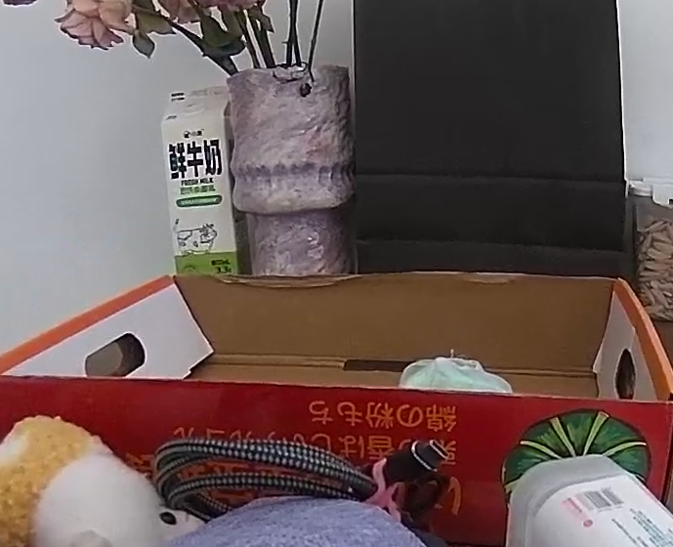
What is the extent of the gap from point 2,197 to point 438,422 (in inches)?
37.14

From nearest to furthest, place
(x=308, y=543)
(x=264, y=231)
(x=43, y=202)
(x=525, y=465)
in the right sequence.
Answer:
(x=308, y=543)
(x=525, y=465)
(x=264, y=231)
(x=43, y=202)

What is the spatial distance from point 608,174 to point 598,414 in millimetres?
409

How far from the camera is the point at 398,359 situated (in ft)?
1.731

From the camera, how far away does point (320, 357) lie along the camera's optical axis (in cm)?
54.4

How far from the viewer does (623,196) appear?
619mm

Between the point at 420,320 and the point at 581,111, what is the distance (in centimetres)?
26.6

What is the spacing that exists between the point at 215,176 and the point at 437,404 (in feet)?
1.837

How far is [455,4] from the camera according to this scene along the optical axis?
66.0cm

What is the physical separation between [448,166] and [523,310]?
22.6cm

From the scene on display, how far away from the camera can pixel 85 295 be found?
39.74 inches

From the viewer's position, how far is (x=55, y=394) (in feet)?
1.080

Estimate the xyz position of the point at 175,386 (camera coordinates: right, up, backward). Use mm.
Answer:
(-71, -48, -310)

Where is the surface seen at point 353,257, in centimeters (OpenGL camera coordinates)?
(1.8, 1.8, -79.7)

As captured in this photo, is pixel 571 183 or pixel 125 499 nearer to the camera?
pixel 125 499

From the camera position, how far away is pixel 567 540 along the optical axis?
0.620 ft

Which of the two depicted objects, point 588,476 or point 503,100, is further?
point 503,100

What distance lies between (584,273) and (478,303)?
0.642 feet

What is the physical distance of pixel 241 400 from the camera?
0.304 metres

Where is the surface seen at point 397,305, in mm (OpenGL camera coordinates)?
(43, -22, -520)

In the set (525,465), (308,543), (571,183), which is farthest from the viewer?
(571,183)

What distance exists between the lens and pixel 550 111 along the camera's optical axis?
63.5 centimetres

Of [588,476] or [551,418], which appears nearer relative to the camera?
[588,476]
